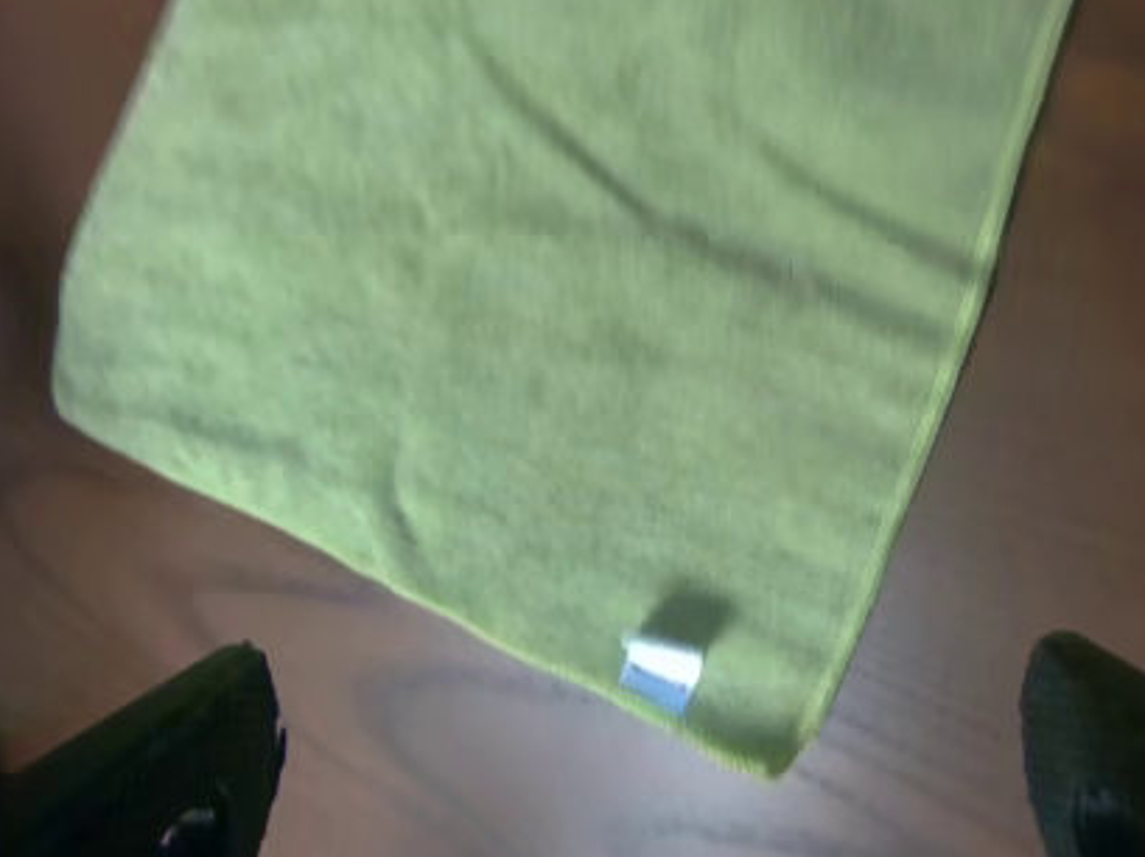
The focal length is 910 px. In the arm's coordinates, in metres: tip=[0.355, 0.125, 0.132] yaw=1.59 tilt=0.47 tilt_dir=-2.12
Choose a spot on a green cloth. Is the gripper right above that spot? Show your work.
Green cloth: at (533, 264)
Spot straight below the gripper: (862, 421)
Error right in the image ≈ -0.091 m
Error up in the image ≈ 0.036 m
Image right, in the arm's axes = (cos(yaw), sin(yaw)) = (cos(1.59), sin(1.59)) = (-0.019, 1.000)
Image up, in the arm's axes = (-sin(yaw), cos(yaw)) = (-1.000, -0.019)
Move = error right * image right + error up * image up = -0.091 * (-0.019, 1.000) + 0.036 * (-1.000, -0.019) = (-0.034, -0.092) m
New position = tip + move = (0.355, 0.125) + (-0.034, -0.092) = (0.321, 0.033) m
Distance to move = sqrt((-0.034)^2 + (-0.092)^2) = 0.098 m
Lined up (within 0.02 m)? 0.098 >= 0.02, so no
